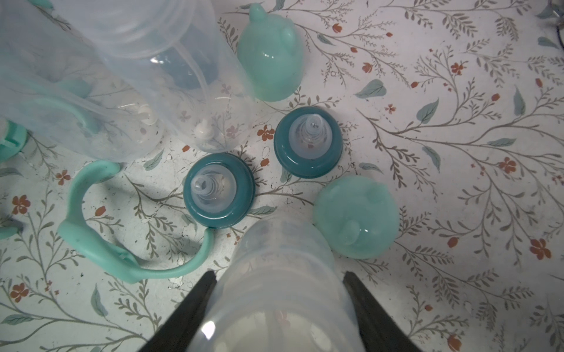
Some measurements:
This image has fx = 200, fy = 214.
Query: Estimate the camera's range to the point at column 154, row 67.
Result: 8.7 centimetres
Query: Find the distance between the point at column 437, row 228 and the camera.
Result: 19.0 centimetres
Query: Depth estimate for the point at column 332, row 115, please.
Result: 20.9 centimetres
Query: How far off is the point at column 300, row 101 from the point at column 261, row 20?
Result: 7.7 centimetres
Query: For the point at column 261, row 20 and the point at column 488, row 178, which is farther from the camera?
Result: The point at column 488, row 178
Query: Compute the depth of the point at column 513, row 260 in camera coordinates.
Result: 18.5 centimetres
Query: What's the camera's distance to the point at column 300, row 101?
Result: 21.2 centimetres
